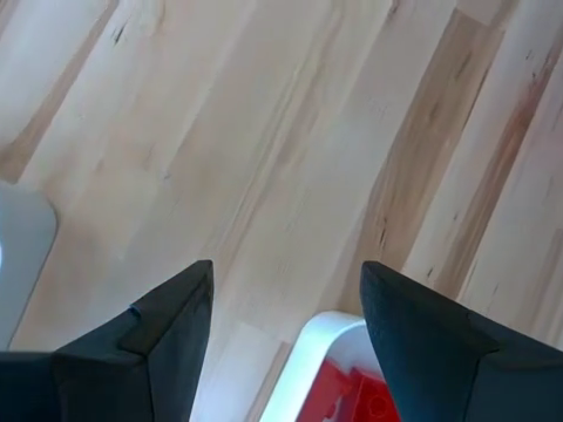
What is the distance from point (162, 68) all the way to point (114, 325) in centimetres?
24.3

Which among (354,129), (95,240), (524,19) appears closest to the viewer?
(95,240)

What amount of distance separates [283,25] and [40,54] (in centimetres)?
17.5

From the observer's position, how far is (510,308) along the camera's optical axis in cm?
28.1

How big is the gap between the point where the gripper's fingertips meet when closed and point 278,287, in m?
0.157

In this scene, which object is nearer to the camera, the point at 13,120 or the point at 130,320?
the point at 130,320

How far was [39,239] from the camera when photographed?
0.747 ft

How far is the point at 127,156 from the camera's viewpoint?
0.850 ft

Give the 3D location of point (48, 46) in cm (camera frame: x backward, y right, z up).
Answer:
(-25.9, -16.6, 11.7)

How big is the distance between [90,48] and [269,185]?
0.528ft

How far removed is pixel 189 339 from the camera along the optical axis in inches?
3.06

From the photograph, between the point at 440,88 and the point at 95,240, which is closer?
the point at 95,240

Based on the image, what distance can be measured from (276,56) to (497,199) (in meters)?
0.194

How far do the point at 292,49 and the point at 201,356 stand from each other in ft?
0.808

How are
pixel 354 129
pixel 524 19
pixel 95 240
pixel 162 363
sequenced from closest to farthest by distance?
1. pixel 162 363
2. pixel 95 240
3. pixel 354 129
4. pixel 524 19

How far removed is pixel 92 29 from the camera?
0.264 m

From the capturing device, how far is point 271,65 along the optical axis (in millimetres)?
277

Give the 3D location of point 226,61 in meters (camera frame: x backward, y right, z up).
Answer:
(-0.273, -0.040, 0.108)

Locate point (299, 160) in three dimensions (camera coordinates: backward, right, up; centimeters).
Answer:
(-27.3, 1.3, 3.6)

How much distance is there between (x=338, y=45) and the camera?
284 millimetres

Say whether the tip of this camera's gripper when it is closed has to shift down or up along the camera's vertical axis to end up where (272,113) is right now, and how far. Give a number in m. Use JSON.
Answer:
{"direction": "up", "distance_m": 0.090}

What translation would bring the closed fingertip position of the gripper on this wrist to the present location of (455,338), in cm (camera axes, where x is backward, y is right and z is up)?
(4.2, 2.7, -0.2)

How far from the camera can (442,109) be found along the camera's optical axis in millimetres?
289

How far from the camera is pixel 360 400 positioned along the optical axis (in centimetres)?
23.9

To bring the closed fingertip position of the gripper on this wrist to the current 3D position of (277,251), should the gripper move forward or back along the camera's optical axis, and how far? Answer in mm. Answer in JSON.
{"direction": "forward", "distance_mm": 156}

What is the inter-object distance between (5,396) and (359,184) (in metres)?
0.259
